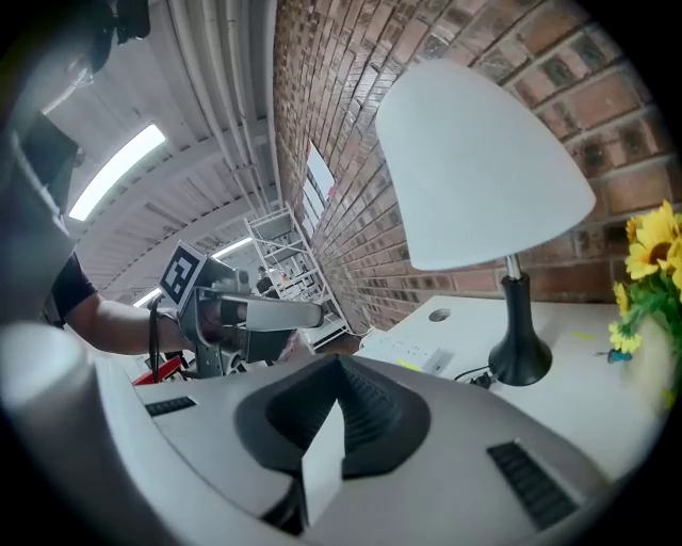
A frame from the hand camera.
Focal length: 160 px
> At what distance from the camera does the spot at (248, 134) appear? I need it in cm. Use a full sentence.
The camera is separated from the spot at (248, 134) by 119.5 cm.
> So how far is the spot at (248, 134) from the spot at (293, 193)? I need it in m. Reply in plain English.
Straight-line distance, the spot at (248, 134) to the spot at (293, 193): 0.778 m.
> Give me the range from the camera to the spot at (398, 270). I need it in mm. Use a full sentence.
The camera is separated from the spot at (398, 270) by 612 mm.
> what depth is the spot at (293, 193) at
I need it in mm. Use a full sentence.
In this image, the depth of the spot at (293, 193) is roughly 1578 mm.
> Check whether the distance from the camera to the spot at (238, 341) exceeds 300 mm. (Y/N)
N
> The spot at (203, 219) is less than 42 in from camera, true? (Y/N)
N
